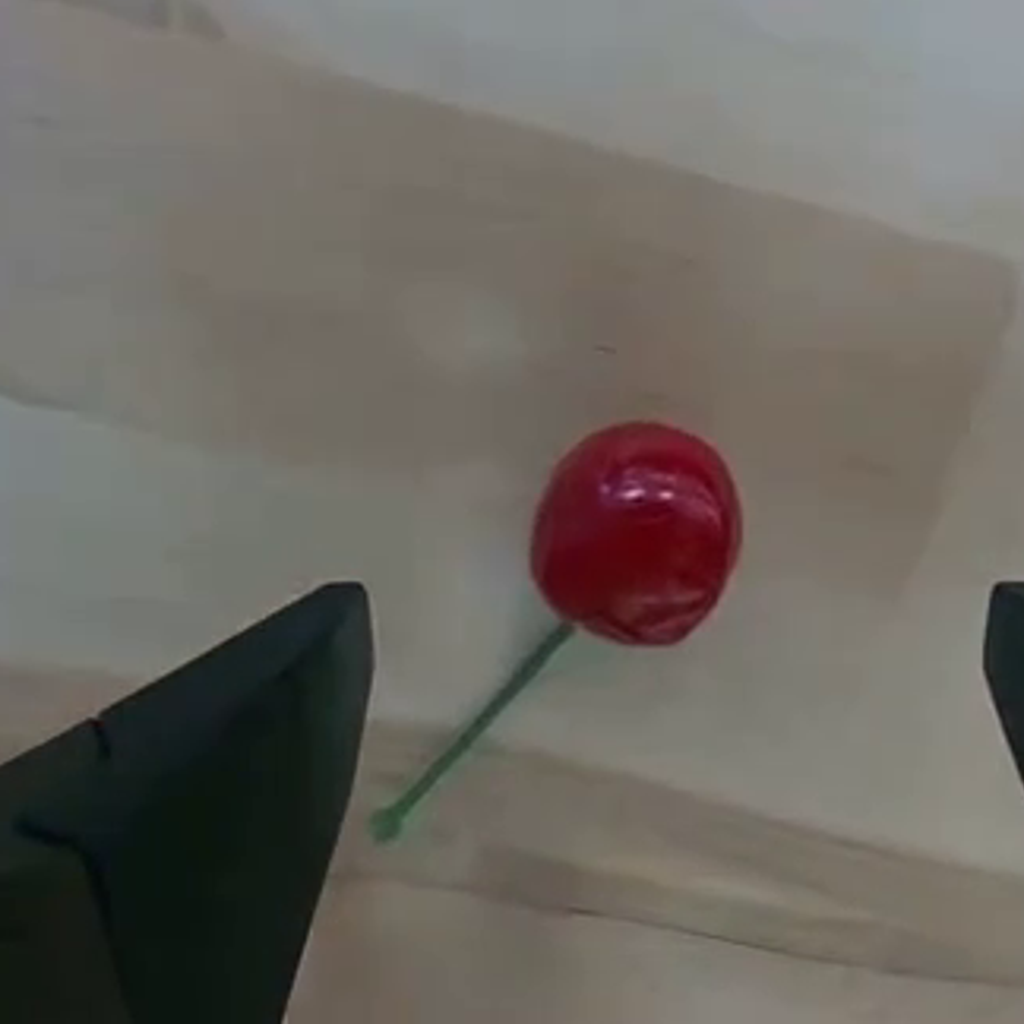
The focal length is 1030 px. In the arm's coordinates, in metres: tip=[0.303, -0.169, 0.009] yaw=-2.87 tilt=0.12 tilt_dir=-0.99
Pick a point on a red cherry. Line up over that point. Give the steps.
Red cherry: at (640, 513)
Where the gripper would land: (712, 624)
Offset right in the picture ≈ -0.008 m
Offset up in the picture ≈ 0.014 m
Picture right, in the arm's axes = (cos(yaw), sin(yaw)) = (cos(-2.87), sin(-2.87)) = (-0.963, -0.268)
Picture up, in the arm's axes = (-sin(yaw), cos(yaw)) = (0.268, -0.963)
Move = offset right * picture right + offset up * picture up = -0.008 * (-0.963, -0.268) + 0.014 * (0.268, -0.963) = (0.011, -0.011) m
Target = tip + move = (0.303, -0.169) + (0.011, -0.011) = (0.314, -0.180) m
Length of the move = sqrt(0.011^2 + (-0.011)^2) = 0.016 m
Lined up before moving (within 0.02 m)? 0.016 < 0.02, so yes
